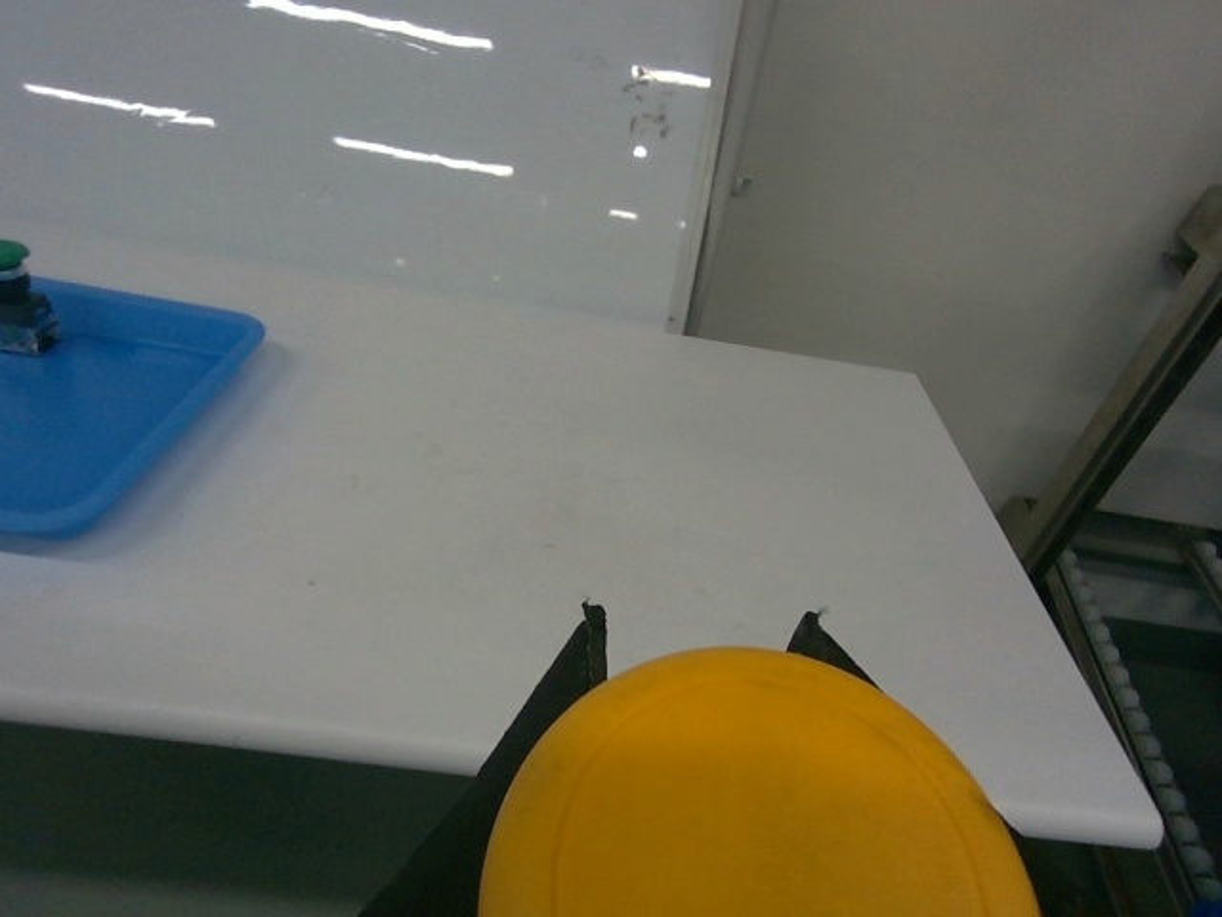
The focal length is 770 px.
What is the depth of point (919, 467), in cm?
66.3
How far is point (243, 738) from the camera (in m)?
0.374
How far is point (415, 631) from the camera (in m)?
0.435
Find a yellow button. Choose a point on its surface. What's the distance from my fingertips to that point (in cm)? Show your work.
Where the fingertips would meet: at (692, 655), depth ≈ 10.1 cm
Yellow button: at (755, 791), depth ≈ 6.6 cm
Forward = object depth - fingertip depth = 6.6 - 10.1 = -3.5 cm
Right of the fingertips ≈ 0.2 cm
Down from the fingertips ≈ 0.4 cm
Straight-line distance = √(forward² + right² + down²) = √((-3.5)² + 0.2² + 0.4²) = 3.5 cm
